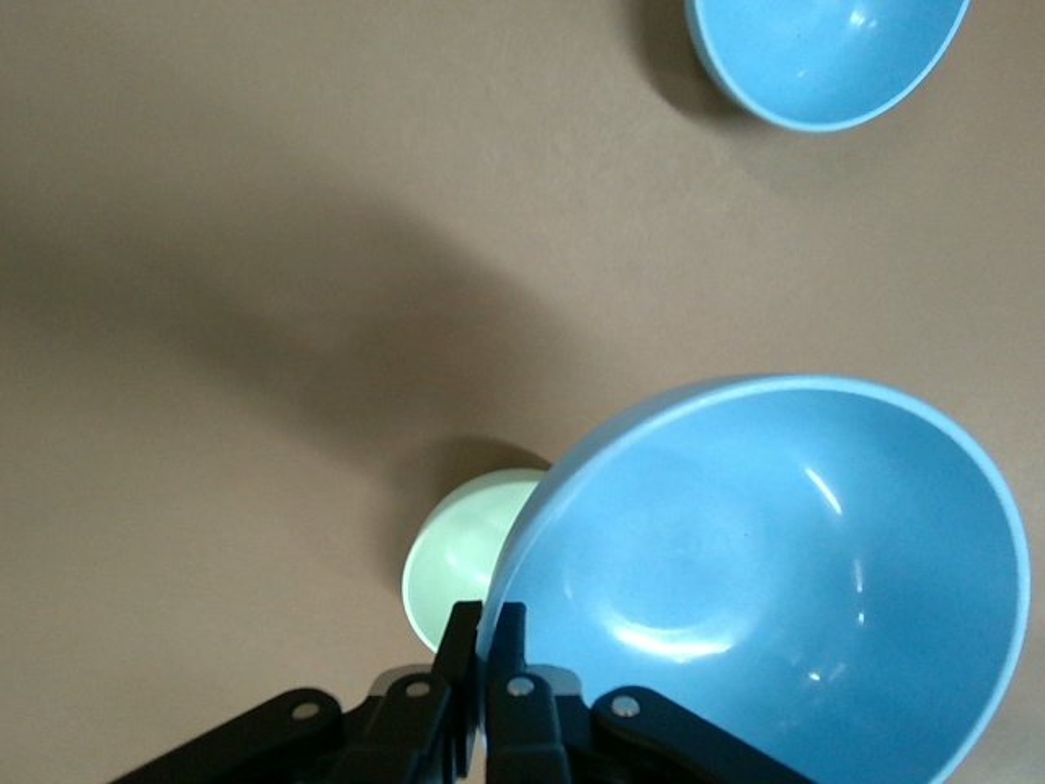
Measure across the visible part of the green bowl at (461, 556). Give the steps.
Real size ~ 10.4 cm
Edges: (418, 636), (497, 471)
Apparent size = sqrt((497 - 418)**2 + (636 - 471)**2) = 183 px
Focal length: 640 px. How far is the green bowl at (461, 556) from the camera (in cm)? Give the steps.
Depth = focal length * real size / apparent size = 640 * 10.4 / 183 = 36.4 cm
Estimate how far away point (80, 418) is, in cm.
34.9
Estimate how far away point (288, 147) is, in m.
0.32
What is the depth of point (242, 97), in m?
0.30
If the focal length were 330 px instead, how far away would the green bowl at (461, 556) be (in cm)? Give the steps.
Depth = focal length * real size / apparent size = 330 * 10.4 / 183 = 18.8 cm
